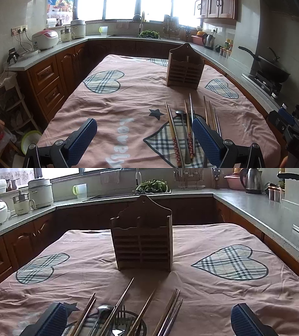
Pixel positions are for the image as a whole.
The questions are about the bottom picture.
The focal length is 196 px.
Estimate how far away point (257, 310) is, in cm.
28.7
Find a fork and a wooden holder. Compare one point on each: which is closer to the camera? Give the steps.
Fork: at (119, 323), depth ~ 32.1 cm
Wooden holder: at (143, 241), depth ~ 47.2 cm
Comparison: 32.1 < 47.2
Closer to the camera: fork
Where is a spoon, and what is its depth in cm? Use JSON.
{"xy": [104, 310], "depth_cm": 35.2}
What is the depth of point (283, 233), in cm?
51.3
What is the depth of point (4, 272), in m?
1.047
